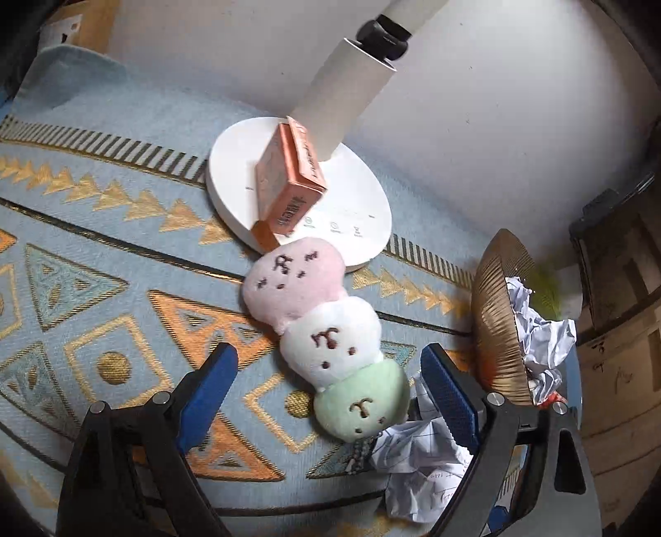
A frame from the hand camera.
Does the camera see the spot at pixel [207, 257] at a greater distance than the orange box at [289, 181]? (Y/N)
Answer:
Y.
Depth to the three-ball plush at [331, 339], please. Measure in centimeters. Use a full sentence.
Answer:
The distance between the camera and the three-ball plush at [331, 339] comes out to 11.1 centimetres.
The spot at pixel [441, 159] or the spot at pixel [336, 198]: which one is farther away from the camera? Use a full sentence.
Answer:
From the camera's viewpoint, the farther of the spot at pixel [441, 159] and the spot at pixel [336, 198] is the spot at pixel [441, 159].
